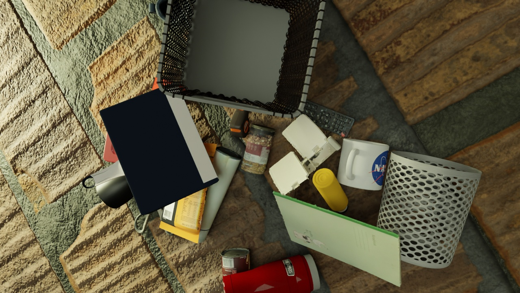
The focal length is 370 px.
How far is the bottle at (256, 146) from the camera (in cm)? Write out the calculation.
Edge pixels: (261, 125), (249, 172)
Real size ≈ 11.0 cm
Apparent size = √((261 - 249)² + (172 - 125)²) = 49 px
Depth = focal length · real size / apparent size = 370 · 11.0 / 49 = 83.1 cm
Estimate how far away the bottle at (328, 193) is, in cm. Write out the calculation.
Edge pixels: (318, 170), (344, 211)
Real size ≈ 10.1 cm
Apparent size = √((344 - 318)² + (211 - 170)²) = 49 px
Depth = focal length · real size / apparent size = 370 · 10.1 / 49 = 76.3 cm
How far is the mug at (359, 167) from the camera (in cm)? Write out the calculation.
Edge pixels: (366, 140), (358, 188)
Real size ≈ 9.8 cm
Apparent size = √((366 - 358)² + (188 - 140)²) = 49 px
Depth = focal length · real size / apparent size = 370 · 9.8 / 49 = 74.0 cm
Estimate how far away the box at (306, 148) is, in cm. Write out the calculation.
Edge pixels: (277, 188), (332, 137)
Real size ≈ 15.2 cm
Apparent size = √((332 - 277)² + (188 - 137)²) = 75 px
Depth = focal length · real size / apparent size = 370 · 15.2 / 75 = 75.0 cm
